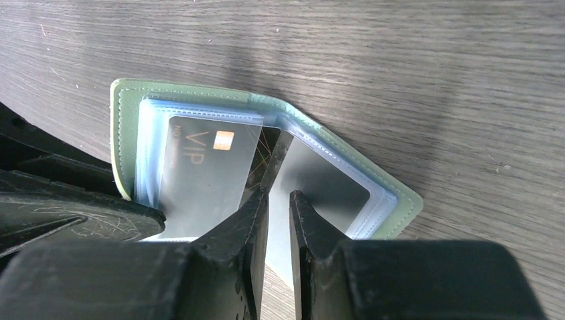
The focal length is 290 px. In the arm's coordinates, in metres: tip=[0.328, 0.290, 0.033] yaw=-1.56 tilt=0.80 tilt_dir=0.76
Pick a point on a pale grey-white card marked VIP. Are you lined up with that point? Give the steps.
Pale grey-white card marked VIP: pixel (200, 169)
Where the gripper would land if lowered straight down: (297, 182)
Error right in the image ≈ -0.026 m
Error up in the image ≈ 0.016 m
Image right, in the arm's axes = (cos(yaw), sin(yaw)) = (cos(-1.56), sin(-1.56)) = (0.011, -1.000)
Image up, in the arm's axes = (-sin(yaw), cos(yaw)) = (1.000, 0.011)
Move = error right × image right + error up × image up = -0.026 × (0.011, -1.000) + 0.016 × (1.000, 0.011) = (0.016, 0.026) m
New position = tip + move = (0.328, 0.290) + (0.016, 0.026) = (0.344, 0.316) m
Length of the move = √(0.016² + 0.026²) = 0.031 m
Lined up (within 0.02 m)? 0.031 ≥ 0.02, so no
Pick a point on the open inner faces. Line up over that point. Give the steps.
Open inner faces: pixel (333, 181)
Where the gripper would land if lowered straight down: (297, 182)
Error right in the image ≈ 0.024 m
Error up in the image ≈ 0.009 m
Image right, in the arm's axes = (cos(yaw), sin(yaw)) = (cos(-1.56), sin(-1.56)) = (0.011, -1.000)
Image up, in the arm's axes = (-sin(yaw), cos(yaw)) = (1.000, 0.011)
Move = error right × image right + error up × image up = 0.024 × (0.011, -1.000) + 0.009 × (1.000, 0.011) = (0.009, -0.024) m
New position = tip + move = (0.328, 0.290) + (0.009, -0.024) = (0.337, 0.266) m
Length of the move = √(0.009² + (-0.024)²) = 0.026 m
Lined up before moving (within 0.02 m)? 0.026 ≥ 0.02, so no
